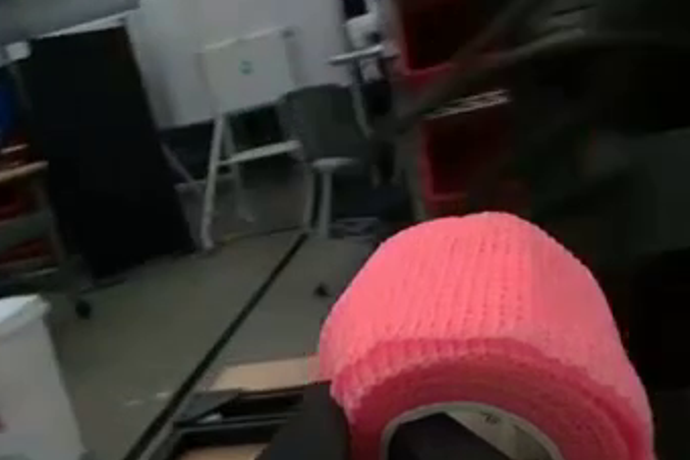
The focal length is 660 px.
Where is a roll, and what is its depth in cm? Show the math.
Pixel: (469, 332)
Edges: (346, 414), (632, 368)
Span in the image = √((632 − 346)² + (414 − 368)²) = 290 px
Actual span ≈ 4.3 cm
Distance = focal length × actual span / span in the image = 660 × 4.3 / 290 = 9.8 cm
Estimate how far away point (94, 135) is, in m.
4.191
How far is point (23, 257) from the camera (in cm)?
406.1
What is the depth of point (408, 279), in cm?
10.6
